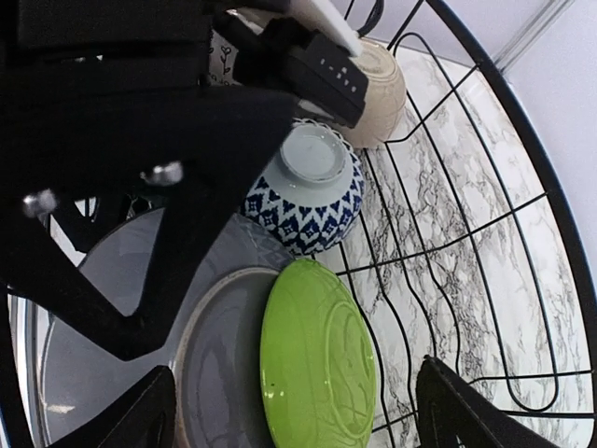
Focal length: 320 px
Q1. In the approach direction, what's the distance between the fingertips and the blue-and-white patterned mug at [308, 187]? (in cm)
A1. I'd say 14.3 cm.

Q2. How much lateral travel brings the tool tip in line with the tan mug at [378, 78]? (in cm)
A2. Should be 7.6 cm right.

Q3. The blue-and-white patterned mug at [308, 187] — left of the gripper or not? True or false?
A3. False

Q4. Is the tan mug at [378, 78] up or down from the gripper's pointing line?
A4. It's up.

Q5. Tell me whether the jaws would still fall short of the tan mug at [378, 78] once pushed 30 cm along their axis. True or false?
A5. False

